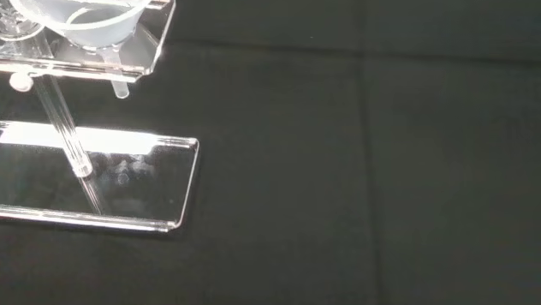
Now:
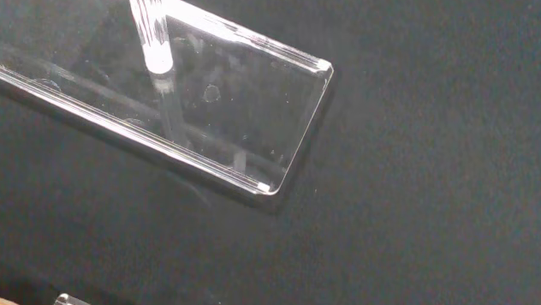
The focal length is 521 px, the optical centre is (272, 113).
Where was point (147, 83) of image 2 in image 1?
[77, 185]
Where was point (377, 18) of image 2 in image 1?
[219, 103]
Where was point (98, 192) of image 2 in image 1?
[62, 261]
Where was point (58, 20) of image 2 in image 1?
[7, 164]
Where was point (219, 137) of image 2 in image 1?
[134, 204]
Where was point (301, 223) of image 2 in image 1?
[200, 238]
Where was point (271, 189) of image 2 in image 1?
[176, 224]
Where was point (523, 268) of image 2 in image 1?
[338, 221]
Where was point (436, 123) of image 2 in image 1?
[270, 155]
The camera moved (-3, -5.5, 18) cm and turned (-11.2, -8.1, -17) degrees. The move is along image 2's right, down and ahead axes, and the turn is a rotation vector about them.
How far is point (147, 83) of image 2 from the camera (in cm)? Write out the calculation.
In image 1: (77, 185)
Lens distortion: small
Corrected for the turn = (77, 185) rotated by (11.2, 8.1, 17) degrees = (159, 36)
Parallax in y = 36 - 83 = -47 px
Pixels from centre = 36 - 113 = -77 px
Depth = (focal length * move down - pixels from centre * move ahead) / parallax = (521 * (-5.5) - (-77) * 18) / (-47) = (-2865.5 - (-1386)) / (-47) = -1479.5 / (-47) = 31.5 cm
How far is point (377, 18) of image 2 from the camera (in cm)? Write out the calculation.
In image 1: (219, 103)
Lens distortion: small
Corrected for the turn = (219, 103) rotated by (11.2, 8.1, 17) degrees = (312, -4)
Parallax in x = 312 - 377 = -65 px
Pixels from centre = 312 - 272 = 40 px
Depth = (focal length * move right - pixels from centre * move ahead) / parallax = (521 * (-3) - 40 * 18) / (-65) = (-1563 - 720) / (-65) = -2283 / (-65) = 35.1 cm
